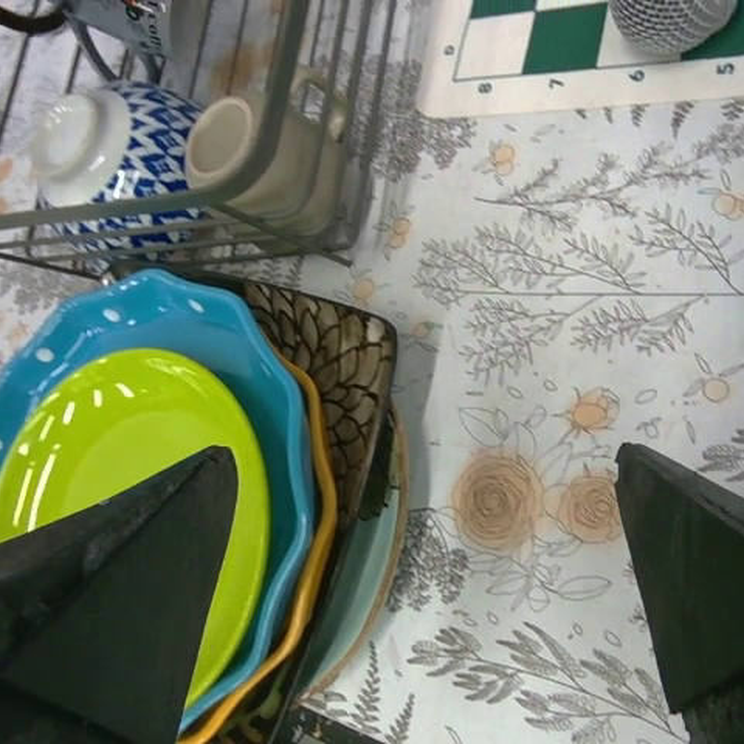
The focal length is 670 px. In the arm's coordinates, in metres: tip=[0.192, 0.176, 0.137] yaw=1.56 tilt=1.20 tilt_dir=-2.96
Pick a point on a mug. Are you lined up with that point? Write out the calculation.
Mug: at (222, 138)
Where the gripper would land, going straight down: (580, 509)
Error right in the image ~ -0.132 m
Error up in the image ~ 0.164 m
Image right, in the arm's axes = (cos(yaw), sin(yaw)) = (cos(1.56), sin(1.56)) = (0.011, 1.000)
Image up, in the arm's axes = (-sin(yaw), cos(yaw)) = (-1.000, 0.011)
Move = error right * image right + error up * image up = -0.132 * (0.011, 1.000) + 0.164 * (-1.000, 0.011) = (-0.165, -0.130) m
Target = tip + move = (0.192, 0.176) + (-0.165, -0.130) = (0.027, 0.046) m
Length of the move = sqrt((-0.165)**2 + (-0.130)**2) = 0.210 m
Lined up (within 0.02 m)? 0.210 >= 0.02, so no
